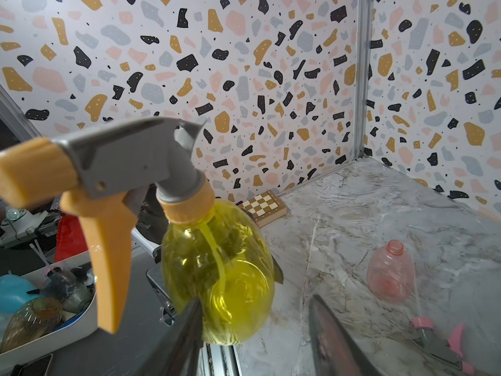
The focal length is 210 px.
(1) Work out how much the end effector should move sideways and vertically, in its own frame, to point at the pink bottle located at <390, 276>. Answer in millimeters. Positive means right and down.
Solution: +273, +256
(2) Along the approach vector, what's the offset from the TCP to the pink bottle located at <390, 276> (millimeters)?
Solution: 248
